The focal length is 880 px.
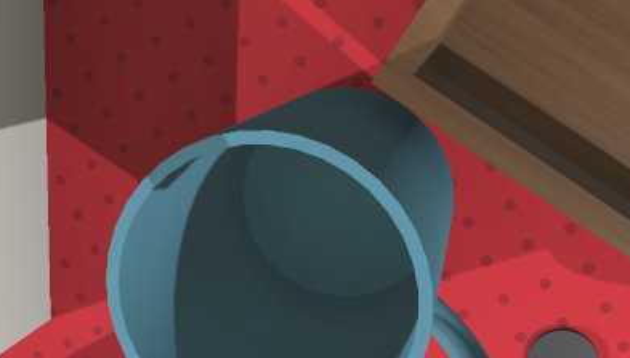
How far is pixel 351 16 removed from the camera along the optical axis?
288 mm

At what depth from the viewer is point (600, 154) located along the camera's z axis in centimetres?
27.8

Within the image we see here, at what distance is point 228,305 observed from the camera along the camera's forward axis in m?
0.256

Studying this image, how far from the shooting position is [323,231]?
29.8 centimetres

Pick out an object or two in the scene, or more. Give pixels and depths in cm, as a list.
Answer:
- mug [298,280]: 30.3 cm

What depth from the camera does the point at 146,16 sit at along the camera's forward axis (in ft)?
0.986

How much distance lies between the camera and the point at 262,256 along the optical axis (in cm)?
30.2

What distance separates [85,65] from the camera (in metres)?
0.308

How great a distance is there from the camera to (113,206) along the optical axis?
316 millimetres
